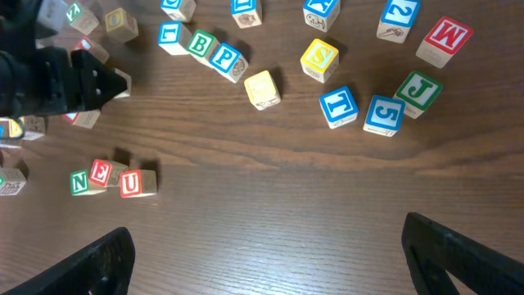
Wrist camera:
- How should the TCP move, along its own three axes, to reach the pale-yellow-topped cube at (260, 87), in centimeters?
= 0 to the right, 1 up, 22 forward
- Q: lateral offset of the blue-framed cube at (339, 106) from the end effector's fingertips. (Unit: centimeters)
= 8 to the right
